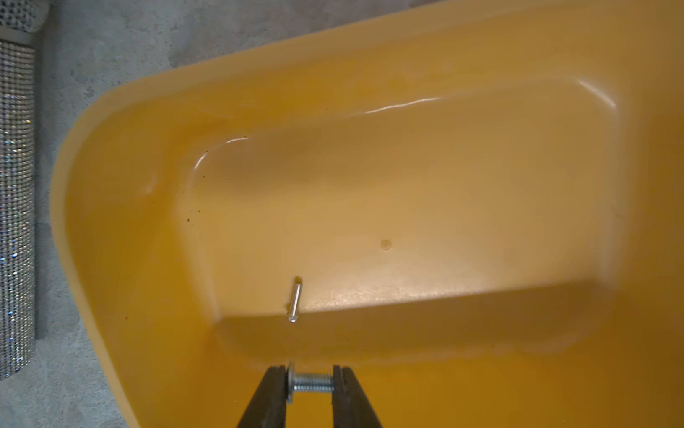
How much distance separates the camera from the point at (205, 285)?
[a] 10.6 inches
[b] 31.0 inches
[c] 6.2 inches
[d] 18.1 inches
[c] 6.2 inches
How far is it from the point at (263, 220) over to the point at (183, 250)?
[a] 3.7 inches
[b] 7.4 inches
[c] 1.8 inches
[c] 1.8 inches
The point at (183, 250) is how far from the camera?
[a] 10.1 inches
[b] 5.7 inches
[b] 5.7 inches
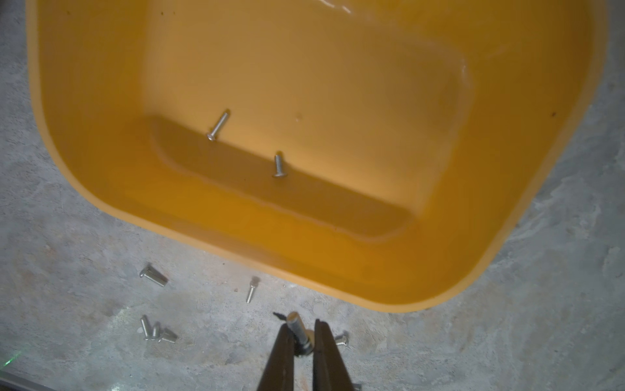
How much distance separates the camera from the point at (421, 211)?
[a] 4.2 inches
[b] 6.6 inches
[b] 6.6 inches
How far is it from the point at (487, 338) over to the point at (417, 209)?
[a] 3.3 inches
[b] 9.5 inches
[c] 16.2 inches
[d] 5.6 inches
[d] 5.6 inches
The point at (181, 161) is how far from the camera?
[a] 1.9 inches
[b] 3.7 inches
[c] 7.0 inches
[c] 7.0 inches
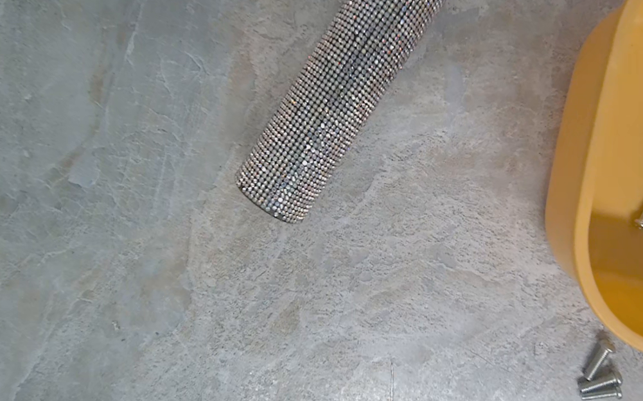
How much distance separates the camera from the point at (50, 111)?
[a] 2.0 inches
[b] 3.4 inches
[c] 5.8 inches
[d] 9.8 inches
[d] 9.8 inches
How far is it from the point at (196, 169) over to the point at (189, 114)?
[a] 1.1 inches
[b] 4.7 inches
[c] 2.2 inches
[a] 1.1 inches
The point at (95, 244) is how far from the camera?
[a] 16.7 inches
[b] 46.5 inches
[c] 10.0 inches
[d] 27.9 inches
[c] 10.0 inches
